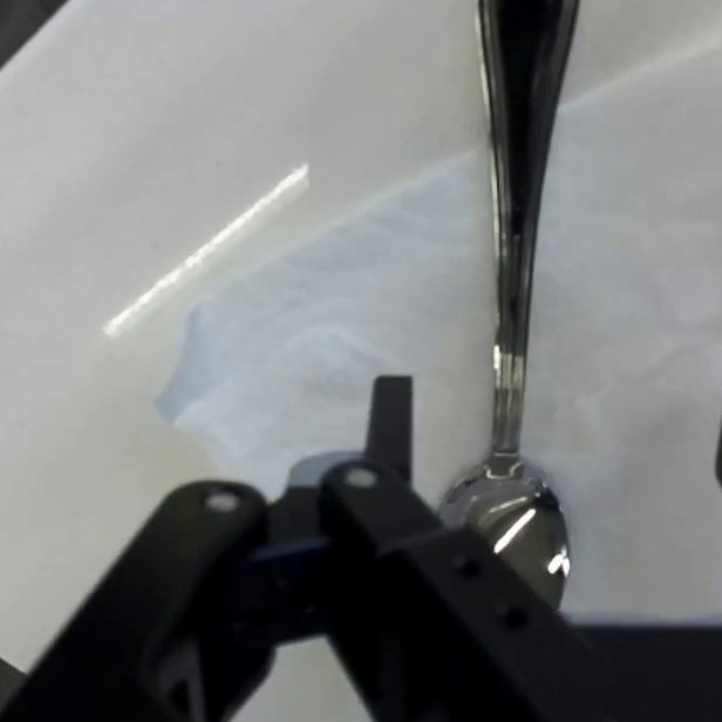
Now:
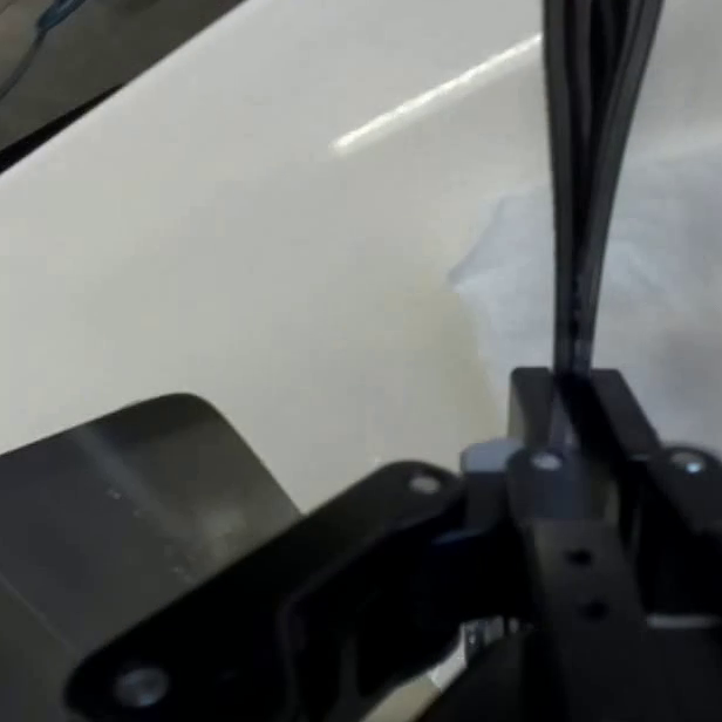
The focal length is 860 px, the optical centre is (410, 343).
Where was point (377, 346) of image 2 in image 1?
[114, 504]
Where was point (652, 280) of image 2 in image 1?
[368, 353]
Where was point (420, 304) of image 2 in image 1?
[145, 445]
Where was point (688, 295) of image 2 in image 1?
[408, 359]
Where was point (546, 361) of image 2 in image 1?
[295, 467]
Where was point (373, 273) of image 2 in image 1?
[84, 426]
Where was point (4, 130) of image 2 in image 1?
out of view
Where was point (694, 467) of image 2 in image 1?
on the gripper
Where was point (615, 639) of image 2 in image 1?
on the gripper
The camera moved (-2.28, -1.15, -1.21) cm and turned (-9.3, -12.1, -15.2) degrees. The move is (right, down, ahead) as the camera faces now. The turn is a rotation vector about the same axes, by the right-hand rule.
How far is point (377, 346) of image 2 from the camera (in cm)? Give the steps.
Match in image 1: (114, 504)
Lens distortion: small
With the camera's turn undone = (114, 504) rotated by (9.3, 12.1, 15.2) degrees = (295, 305)
Disparity in x = 295 − 377 = -82 px
Pixels from centre = 295 − 410 = -115 px
Depth = (focal length × move right − pixels from centre × move ahead) / disparity = (860 × (-2.28) − (-115) × (-1.21)) / (-82) = (-1960.8 − 139.15) / (-82) = -2099.95 / (-82) = 25.6 cm
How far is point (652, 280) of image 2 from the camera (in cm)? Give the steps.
Match in image 1: (368, 353)
Lens distortion: small
With the camera's turn undone = (368, 353) rotated by (9.3, 12.1, 15.2) degrees = (567, 226)
Disparity in x = 567 − 652 = -85 px
Pixels from centre = 567 − 410 = 157 px
Depth = (focal length × move right − pixels from centre × move ahead) / disparity = (860 × (-2.28) − 157 × (-1.21)) / (-85) = (-1960.8 − (-189.97)) / (-85) = -1770.83 / (-85) = 20.8 cm
